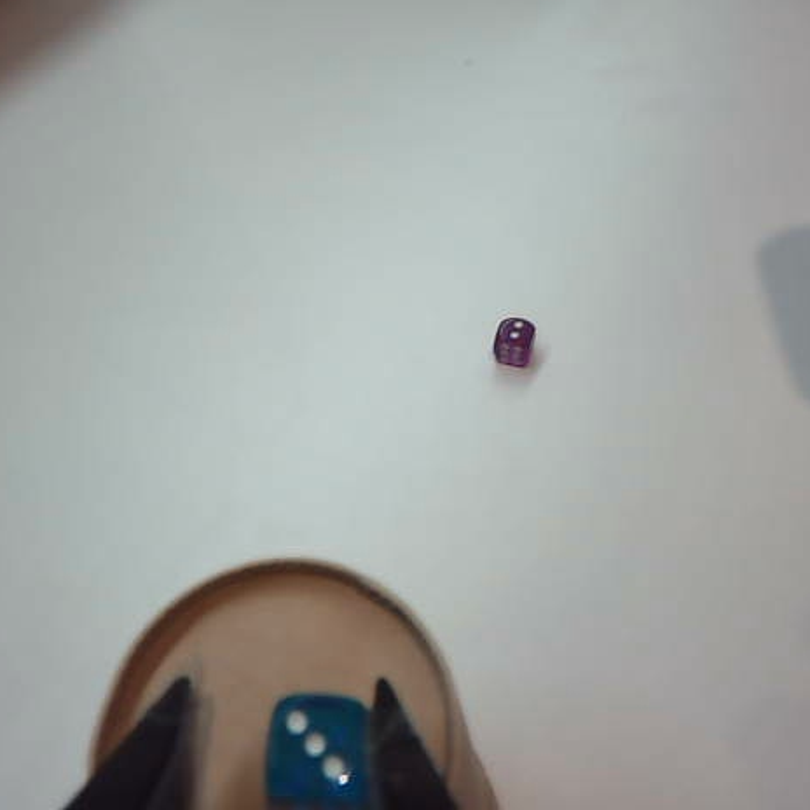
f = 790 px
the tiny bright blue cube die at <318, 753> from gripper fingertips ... 14 mm
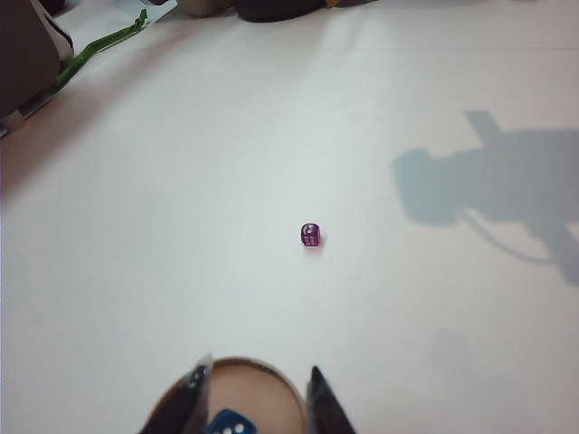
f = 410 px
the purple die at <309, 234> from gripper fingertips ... 190 mm
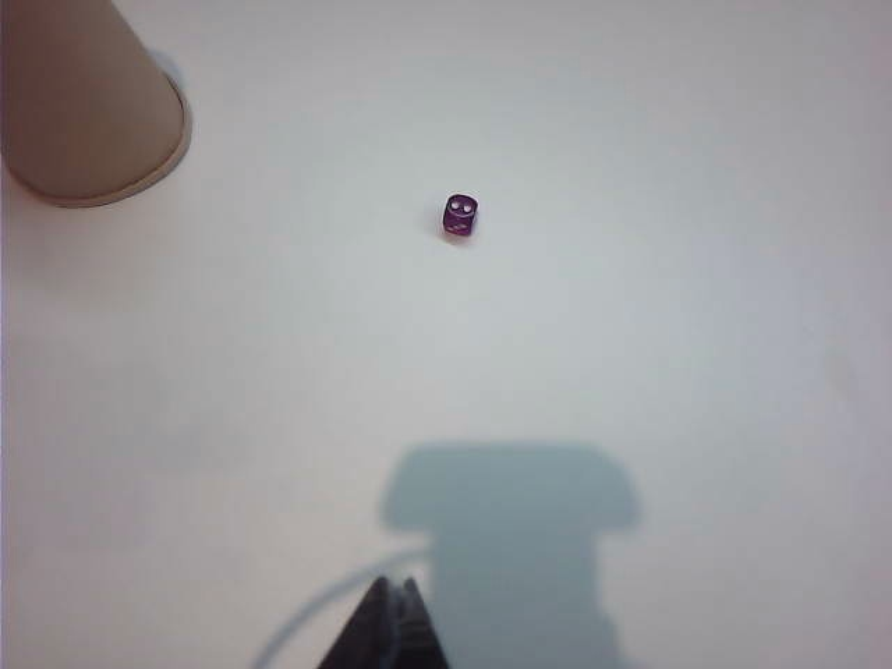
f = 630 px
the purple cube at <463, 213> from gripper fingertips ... 175 mm
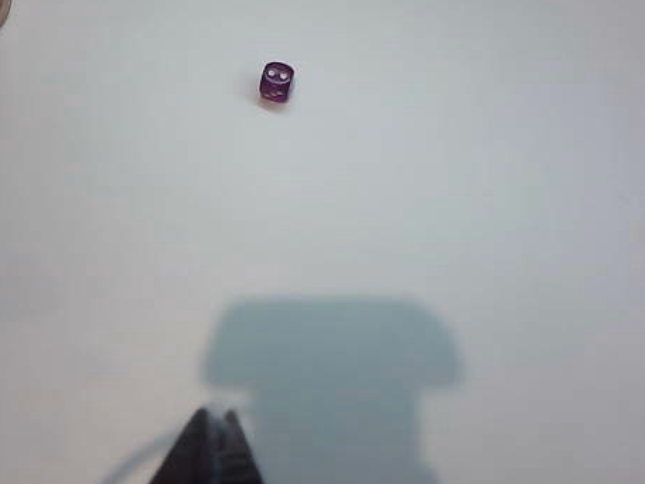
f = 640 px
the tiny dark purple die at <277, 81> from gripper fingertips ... 173 mm
